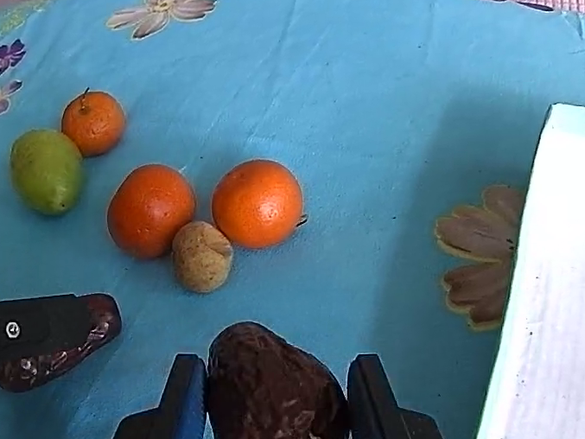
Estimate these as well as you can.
the small orange at (257, 203) width estimate: 1.4 in
the small tan fruit at (199, 245) width, estimated: 0.9 in
closer to viewer the small tan fruit at (199, 245) vs the dark fruit at (276, 405): The dark fruit
range the dark fruit at (276, 405) to the small tan fruit at (199, 245): 3.8 in
